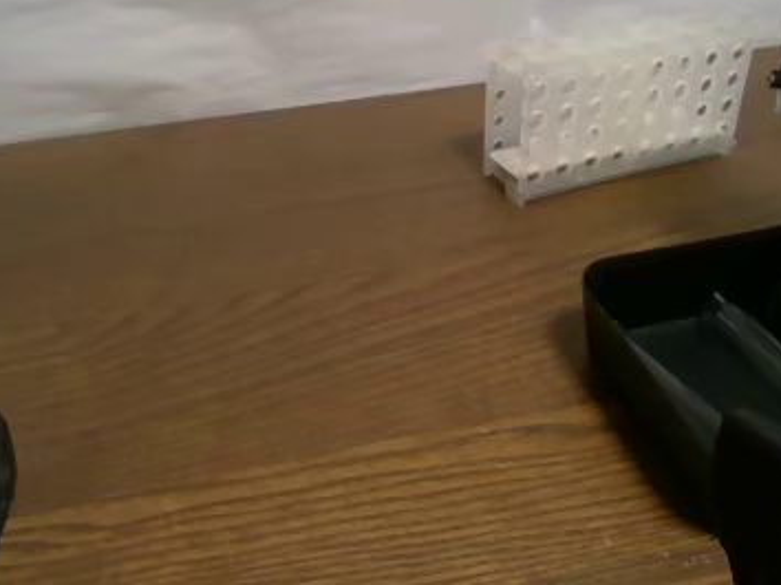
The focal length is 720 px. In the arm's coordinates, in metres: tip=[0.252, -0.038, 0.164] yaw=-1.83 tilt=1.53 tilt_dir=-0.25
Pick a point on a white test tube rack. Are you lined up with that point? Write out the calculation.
White test tube rack: at (618, 111)
Spot straight below the gripper: below the image
Gap right in the image ≈ 0.144 m
Gap up in the image ≈ 0.389 m
Image right, in the arm's axes = (cos(yaw), sin(yaw)) = (cos(-1.83), sin(-1.83)) = (-0.256, -0.967)
Image up, in the arm's axes = (-sin(yaw), cos(yaw)) = (0.967, -0.256)
Move = gap right · image right + gap up · image up = 0.144 · (-0.256, -0.967) + 0.389 · (0.967, -0.256) = (0.339, -0.239) m
Goal = tip + move = (0.252, -0.038) + (0.339, -0.239) = (0.591, -0.277) m
Length of the move = √(0.339² + (-0.239)²) = 0.415 m
Lined up (within 0.02 m)? 0.415 ≥ 0.02, so no
